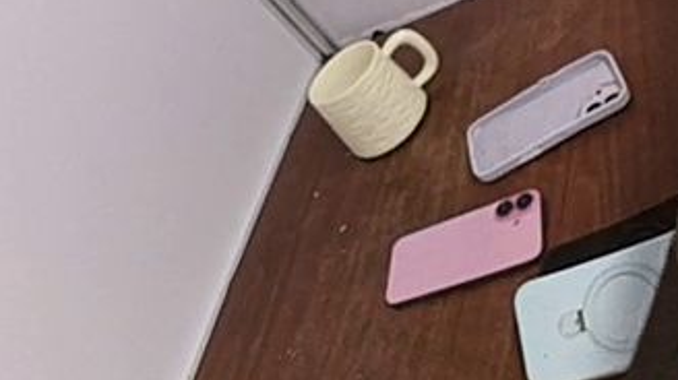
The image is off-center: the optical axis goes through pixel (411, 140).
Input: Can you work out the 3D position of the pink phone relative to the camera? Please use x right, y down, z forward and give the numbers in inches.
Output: (1.6, 3.4, 21.9)
